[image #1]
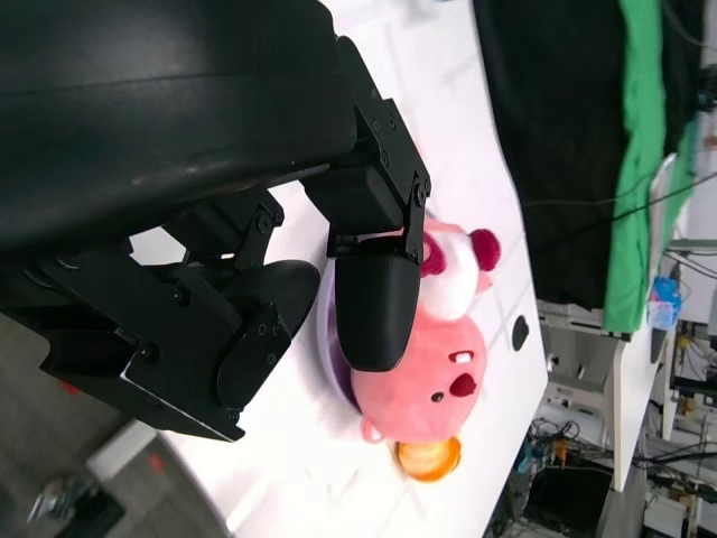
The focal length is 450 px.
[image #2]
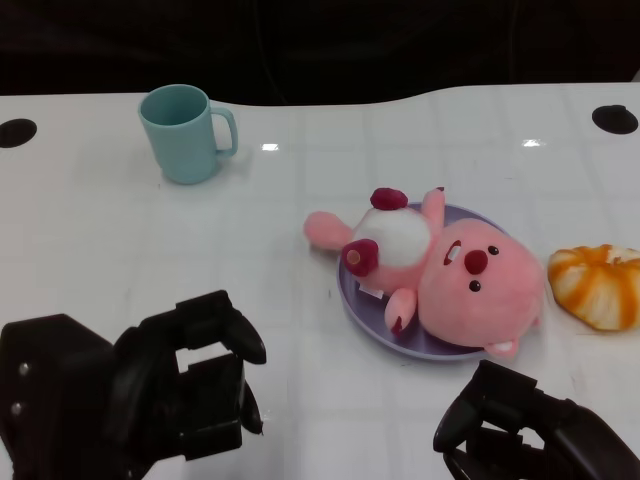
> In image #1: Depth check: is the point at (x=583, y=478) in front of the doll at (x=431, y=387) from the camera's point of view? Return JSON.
{"estimate": false}
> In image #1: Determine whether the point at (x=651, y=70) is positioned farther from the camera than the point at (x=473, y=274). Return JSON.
{"estimate": true}
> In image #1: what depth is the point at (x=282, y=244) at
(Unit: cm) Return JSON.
{"estimate_cm": 32.7}
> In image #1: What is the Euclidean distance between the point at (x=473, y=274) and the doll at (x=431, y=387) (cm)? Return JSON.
{"estimate_cm": 9.1}
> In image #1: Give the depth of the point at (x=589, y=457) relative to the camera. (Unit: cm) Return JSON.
{"estimate_cm": 269.6}
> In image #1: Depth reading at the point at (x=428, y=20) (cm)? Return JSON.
{"estimate_cm": 43.6}
